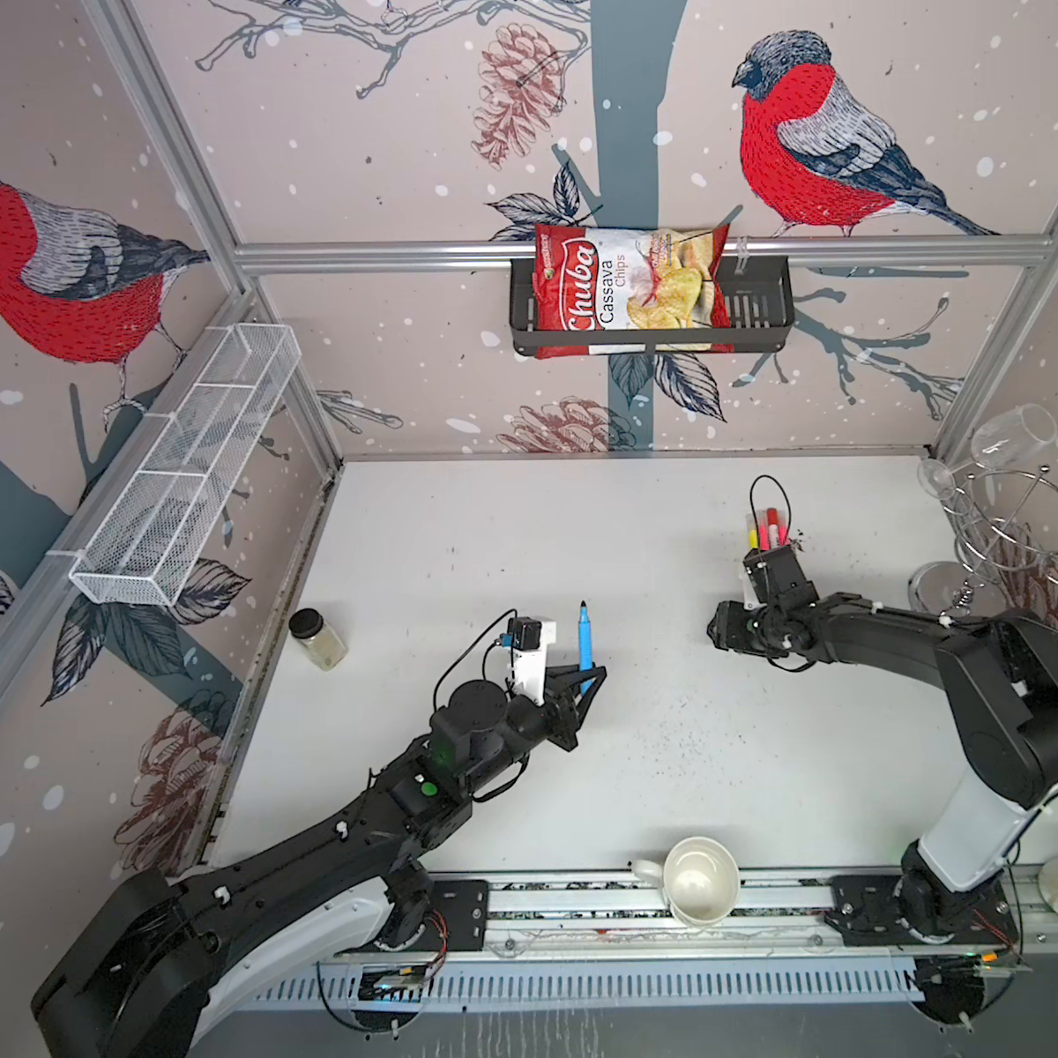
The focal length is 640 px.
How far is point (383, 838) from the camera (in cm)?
56.0
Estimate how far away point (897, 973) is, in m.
0.71
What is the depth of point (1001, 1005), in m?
0.69
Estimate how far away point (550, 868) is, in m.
0.79
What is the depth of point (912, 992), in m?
0.70
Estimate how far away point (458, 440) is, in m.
1.25
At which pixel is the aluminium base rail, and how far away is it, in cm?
(506, 942), 72.8 cm
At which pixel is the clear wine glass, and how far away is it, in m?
(1031, 425), 0.822 m
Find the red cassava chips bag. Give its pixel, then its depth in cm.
(597, 290), 89.9 cm
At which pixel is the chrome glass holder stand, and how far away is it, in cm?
(1018, 528), 103.2 cm
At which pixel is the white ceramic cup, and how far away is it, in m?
(699, 874), 0.768 m
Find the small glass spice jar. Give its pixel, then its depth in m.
(311, 630), 0.884 m
